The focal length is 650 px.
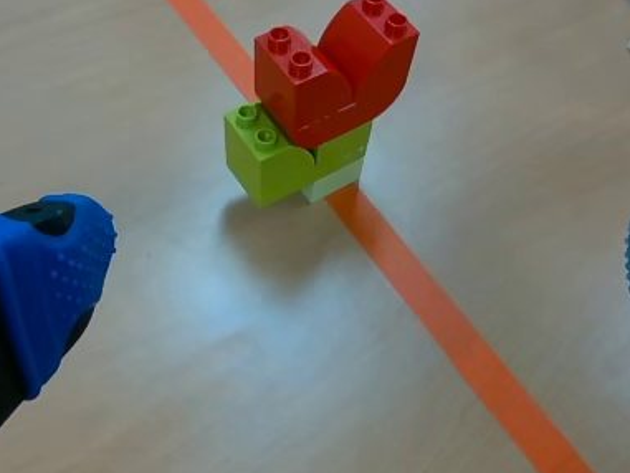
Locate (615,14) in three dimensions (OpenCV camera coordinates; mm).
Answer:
(207, -153, 435)

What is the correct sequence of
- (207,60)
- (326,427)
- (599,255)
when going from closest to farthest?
(326,427) → (599,255) → (207,60)

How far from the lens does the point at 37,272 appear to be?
9.0cm

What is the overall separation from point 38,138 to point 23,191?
0.033m

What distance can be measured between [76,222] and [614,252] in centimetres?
30.4

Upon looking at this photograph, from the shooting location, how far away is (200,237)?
0.318 meters

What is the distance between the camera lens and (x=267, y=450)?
0.271m

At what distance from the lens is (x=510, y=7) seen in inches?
16.77

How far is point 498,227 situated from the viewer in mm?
336

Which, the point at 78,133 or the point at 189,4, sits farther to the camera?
the point at 189,4

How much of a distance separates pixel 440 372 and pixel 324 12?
23.8 cm

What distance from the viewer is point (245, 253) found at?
0.315 m

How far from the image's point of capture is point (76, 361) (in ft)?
0.927

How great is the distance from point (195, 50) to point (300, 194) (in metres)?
0.118

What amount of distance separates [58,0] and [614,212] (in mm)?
348

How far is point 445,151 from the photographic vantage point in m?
0.358

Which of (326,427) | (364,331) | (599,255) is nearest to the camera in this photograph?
(326,427)

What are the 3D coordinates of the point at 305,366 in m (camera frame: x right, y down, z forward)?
(-0.004, 0.057, 0.290)

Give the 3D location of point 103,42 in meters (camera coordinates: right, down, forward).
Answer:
(-0.125, -0.115, 0.377)

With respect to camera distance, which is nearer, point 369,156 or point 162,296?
point 162,296

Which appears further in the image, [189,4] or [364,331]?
[189,4]

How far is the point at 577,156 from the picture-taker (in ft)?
1.199
